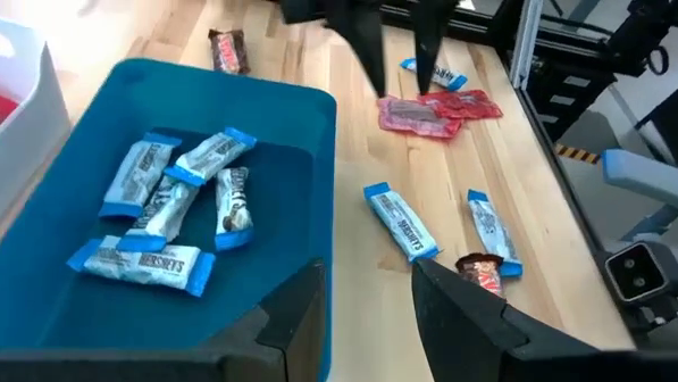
1. To tow the dark brown candy bar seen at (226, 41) closer to the centre of the photo, which side of it should the rope be tied to, right or left?
right
2. Would the dark brown candy bar sit on the right once the photo is rotated through 180 degrees?
yes
